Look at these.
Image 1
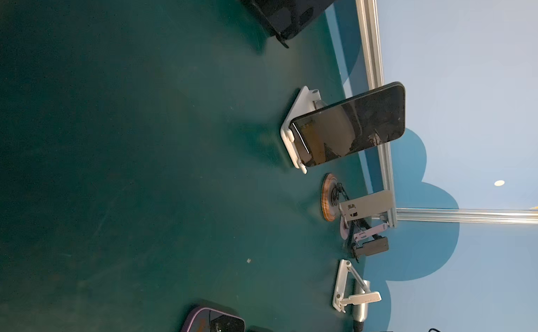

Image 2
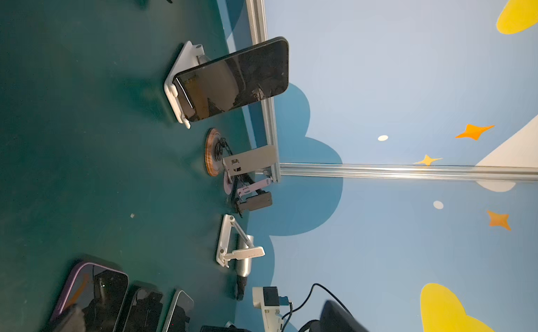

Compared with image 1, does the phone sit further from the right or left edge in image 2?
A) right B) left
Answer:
A
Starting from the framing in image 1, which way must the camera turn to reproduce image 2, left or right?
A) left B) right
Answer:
B
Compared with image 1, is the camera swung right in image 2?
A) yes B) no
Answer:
A
